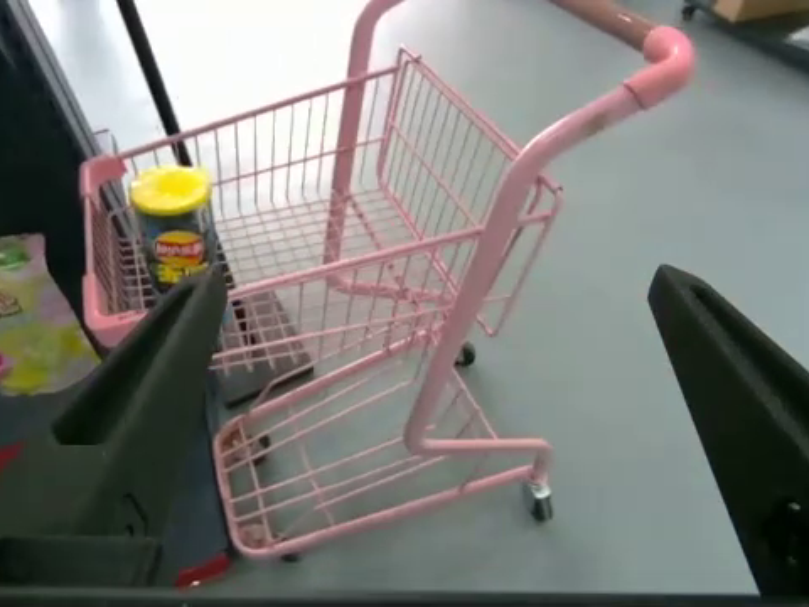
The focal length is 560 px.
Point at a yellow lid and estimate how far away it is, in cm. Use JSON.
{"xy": [171, 188], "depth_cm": 48.8}
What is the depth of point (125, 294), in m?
0.64
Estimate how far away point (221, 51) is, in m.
2.70
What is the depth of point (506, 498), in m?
1.16
